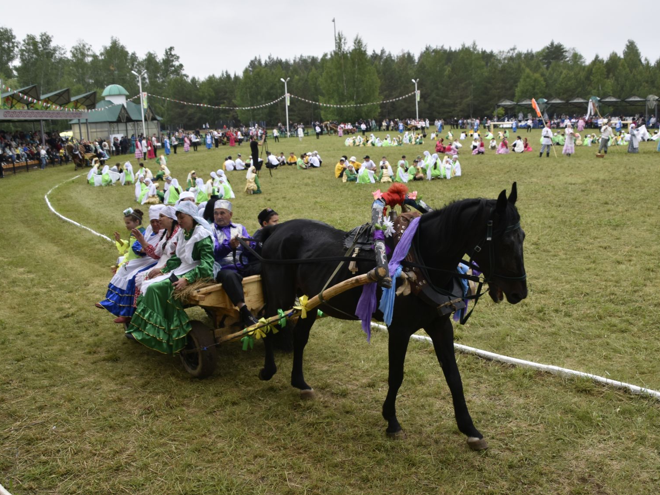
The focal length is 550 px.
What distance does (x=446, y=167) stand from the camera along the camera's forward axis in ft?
74.4

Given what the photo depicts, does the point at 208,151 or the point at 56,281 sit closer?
the point at 56,281

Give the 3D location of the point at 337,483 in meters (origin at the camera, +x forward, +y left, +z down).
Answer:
(4.48, -0.06, 1.90)

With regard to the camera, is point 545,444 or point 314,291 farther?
point 314,291

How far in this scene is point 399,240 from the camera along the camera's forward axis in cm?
492

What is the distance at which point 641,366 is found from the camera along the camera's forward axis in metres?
6.11

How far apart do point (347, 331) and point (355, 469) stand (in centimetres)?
325

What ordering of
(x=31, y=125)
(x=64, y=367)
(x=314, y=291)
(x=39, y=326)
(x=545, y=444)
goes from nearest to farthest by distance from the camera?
(x=545, y=444)
(x=314, y=291)
(x=64, y=367)
(x=39, y=326)
(x=31, y=125)

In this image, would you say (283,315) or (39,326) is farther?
(39,326)

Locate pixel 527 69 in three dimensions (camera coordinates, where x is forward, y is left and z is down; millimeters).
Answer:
(69446, -25335, -22859)

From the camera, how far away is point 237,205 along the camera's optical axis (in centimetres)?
1923

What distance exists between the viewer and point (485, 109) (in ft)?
235

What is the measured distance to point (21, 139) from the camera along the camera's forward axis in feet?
137

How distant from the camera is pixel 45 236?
1495cm

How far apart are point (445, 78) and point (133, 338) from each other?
70.9m

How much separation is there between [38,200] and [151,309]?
17.9 meters

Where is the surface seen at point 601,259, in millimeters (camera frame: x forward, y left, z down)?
(10217, -5140, 222)

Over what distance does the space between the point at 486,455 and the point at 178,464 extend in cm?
264

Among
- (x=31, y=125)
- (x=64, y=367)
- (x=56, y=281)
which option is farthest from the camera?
(x=31, y=125)

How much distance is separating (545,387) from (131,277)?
16.7 feet

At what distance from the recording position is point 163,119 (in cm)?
7241

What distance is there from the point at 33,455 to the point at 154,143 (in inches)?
1564

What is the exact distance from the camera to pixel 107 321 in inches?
339
